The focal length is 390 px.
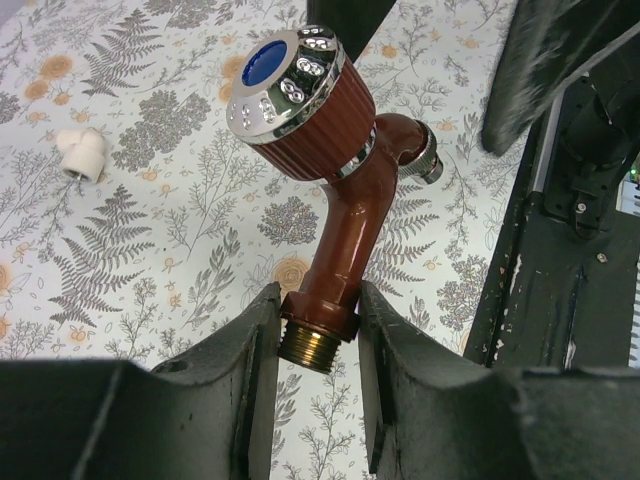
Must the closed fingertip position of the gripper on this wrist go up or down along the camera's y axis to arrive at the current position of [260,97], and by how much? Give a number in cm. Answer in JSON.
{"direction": "up", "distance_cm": 5.6}

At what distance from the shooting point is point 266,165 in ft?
1.453

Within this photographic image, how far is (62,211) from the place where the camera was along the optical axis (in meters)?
0.427

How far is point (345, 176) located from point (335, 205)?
0.015 meters

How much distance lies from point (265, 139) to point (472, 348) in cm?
32.6

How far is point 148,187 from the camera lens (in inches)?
17.13

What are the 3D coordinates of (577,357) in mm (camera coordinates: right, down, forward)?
(228, 105, 351)

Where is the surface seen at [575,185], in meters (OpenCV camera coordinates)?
(0.259, -0.058, 0.404)

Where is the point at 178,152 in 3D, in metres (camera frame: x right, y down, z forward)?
(-0.171, -0.102, 0.452)

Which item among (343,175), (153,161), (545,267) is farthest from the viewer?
(153,161)

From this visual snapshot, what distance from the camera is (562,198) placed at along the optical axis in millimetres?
407

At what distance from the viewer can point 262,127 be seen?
0.101 m

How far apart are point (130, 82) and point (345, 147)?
0.491 m

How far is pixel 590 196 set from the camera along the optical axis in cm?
40.1

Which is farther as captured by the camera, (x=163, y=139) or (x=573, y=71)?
(x=163, y=139)

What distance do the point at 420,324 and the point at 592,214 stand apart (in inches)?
8.36

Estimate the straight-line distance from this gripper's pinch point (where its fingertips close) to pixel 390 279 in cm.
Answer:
25.0

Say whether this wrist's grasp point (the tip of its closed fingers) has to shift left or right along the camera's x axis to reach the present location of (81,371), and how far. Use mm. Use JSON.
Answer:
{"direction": "left", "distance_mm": 19}

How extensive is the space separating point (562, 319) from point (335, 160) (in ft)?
1.150

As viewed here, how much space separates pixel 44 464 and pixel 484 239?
41.7cm

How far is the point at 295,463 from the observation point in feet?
1.085

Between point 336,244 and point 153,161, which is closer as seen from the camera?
point 336,244

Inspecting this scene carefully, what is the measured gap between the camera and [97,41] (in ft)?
1.713

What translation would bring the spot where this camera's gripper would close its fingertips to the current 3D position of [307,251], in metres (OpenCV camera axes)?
(-0.017, -0.009, 0.253)

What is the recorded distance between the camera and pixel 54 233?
41.7 centimetres

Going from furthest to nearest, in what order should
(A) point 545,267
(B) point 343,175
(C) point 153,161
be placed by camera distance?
(C) point 153,161 > (A) point 545,267 > (B) point 343,175
